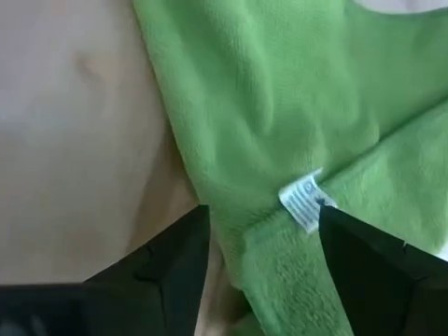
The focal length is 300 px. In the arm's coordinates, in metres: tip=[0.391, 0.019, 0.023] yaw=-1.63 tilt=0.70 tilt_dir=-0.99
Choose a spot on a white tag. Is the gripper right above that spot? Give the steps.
White tag: pixel (303, 200)
Where the gripper would land: (257, 216)
Offset right in the picture: about 0.020 m
Offset up in the picture: about 0.005 m
Picture right, in the arm's axes = (cos(yaw), sin(yaw)) = (cos(-1.63), sin(-1.63)) = (-0.059, -0.998)
Picture up, in the arm's axes = (-sin(yaw), cos(yaw)) = (0.998, -0.059)
Move = offset right * picture right + offset up * picture up = 0.020 * (-0.059, -0.998) + 0.005 * (0.998, -0.059) = (0.004, -0.020) m
New position = tip + move = (0.391, 0.019) + (0.004, -0.020) = (0.395, -0.001) m
Distance to move = sqrt(0.004^2 + (-0.020)^2) = 0.02040 m
Lined up (within 0.02 m)? 0.02040 >= 0.02, so no
